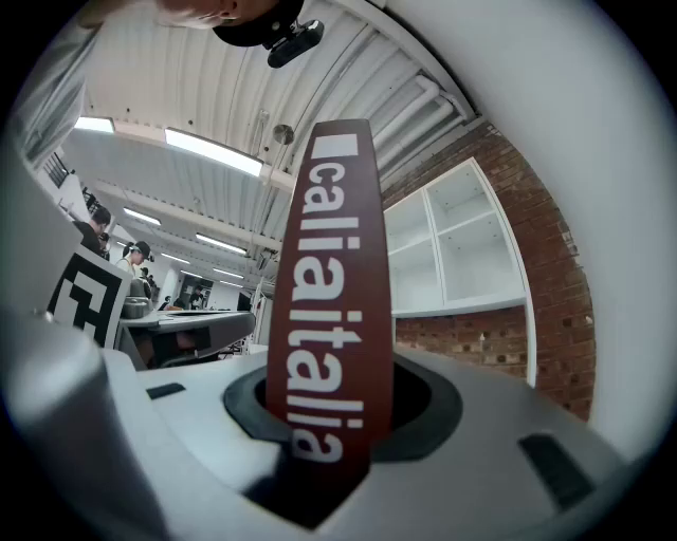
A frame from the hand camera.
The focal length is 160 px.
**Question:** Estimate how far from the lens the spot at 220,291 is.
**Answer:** 4.84 m

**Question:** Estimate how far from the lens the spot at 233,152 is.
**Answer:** 1.22 m

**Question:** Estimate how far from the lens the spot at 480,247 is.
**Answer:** 0.64 m

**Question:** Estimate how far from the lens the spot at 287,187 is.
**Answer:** 1.86 m

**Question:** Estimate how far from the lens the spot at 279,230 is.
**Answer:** 3.20 m

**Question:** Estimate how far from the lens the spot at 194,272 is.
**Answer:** 4.22 m

